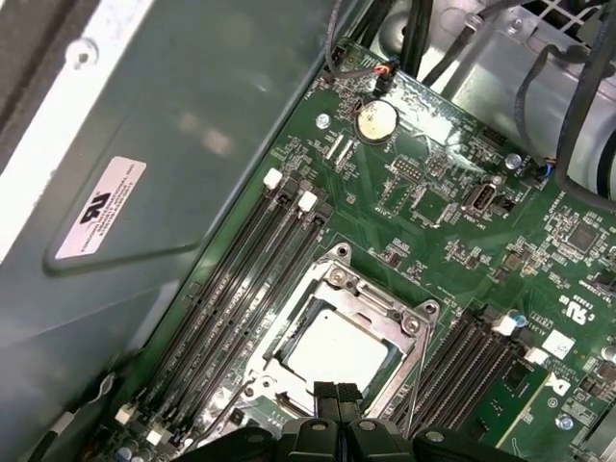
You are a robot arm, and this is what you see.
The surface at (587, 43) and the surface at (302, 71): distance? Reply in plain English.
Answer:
roughly 149 mm
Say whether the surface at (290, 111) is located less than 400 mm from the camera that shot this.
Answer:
yep
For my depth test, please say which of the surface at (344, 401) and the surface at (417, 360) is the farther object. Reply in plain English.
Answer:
The surface at (417, 360), I'd say.
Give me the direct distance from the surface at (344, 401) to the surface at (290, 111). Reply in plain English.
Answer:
roughly 144 mm
